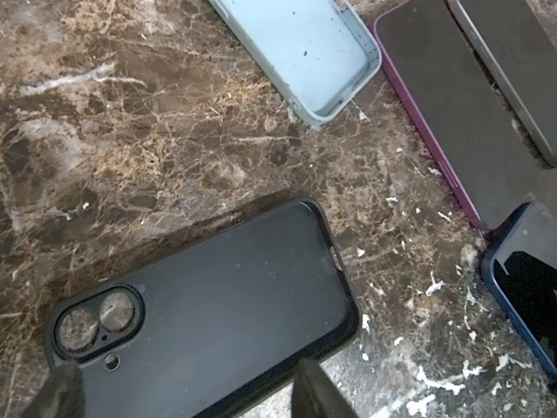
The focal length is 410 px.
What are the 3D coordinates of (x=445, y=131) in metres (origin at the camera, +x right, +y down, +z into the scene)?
(0.103, -0.049, 0.288)

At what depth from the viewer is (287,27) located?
0.244 m

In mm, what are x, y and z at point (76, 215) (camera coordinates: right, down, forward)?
(-92, 4, 172)

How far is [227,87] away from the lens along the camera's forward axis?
0.221m

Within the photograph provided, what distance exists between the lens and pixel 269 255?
0.719 ft

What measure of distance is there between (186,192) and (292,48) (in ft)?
0.354

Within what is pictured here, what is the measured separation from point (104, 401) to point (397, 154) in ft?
0.693

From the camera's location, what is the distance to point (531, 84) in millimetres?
340

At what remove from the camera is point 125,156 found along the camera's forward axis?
18.7 centimetres

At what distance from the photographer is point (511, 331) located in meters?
0.301

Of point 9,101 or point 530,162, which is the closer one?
point 9,101

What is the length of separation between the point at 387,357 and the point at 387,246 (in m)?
0.056

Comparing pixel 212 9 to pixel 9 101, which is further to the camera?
pixel 212 9

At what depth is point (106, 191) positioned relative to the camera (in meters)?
0.180

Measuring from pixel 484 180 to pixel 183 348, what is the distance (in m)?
0.219

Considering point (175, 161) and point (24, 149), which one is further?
point (175, 161)

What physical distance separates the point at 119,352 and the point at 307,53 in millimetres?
186

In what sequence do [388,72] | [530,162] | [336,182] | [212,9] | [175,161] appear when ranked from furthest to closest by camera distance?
[530,162], [388,72], [336,182], [212,9], [175,161]

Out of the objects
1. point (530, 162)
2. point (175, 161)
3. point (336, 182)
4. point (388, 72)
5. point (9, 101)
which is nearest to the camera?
point (9, 101)

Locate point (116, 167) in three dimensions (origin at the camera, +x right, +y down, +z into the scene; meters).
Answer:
(-0.078, -0.018, 0.184)

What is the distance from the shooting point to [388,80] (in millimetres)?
279

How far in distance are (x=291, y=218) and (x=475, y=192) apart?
13.3 centimetres

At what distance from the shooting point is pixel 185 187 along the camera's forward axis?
20.1 cm
